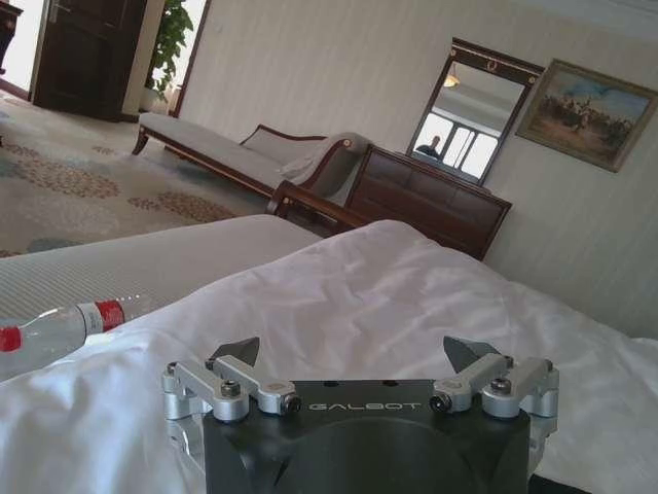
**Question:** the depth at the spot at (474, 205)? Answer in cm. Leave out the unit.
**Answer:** 292.1

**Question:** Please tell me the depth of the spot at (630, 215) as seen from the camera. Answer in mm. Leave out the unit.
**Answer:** 3022

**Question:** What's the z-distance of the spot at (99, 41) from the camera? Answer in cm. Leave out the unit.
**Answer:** 376.7

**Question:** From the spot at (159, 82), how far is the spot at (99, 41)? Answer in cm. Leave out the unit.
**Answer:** 99.1

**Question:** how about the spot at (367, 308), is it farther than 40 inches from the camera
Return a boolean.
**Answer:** False

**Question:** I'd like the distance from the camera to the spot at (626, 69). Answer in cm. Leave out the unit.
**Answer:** 289.1

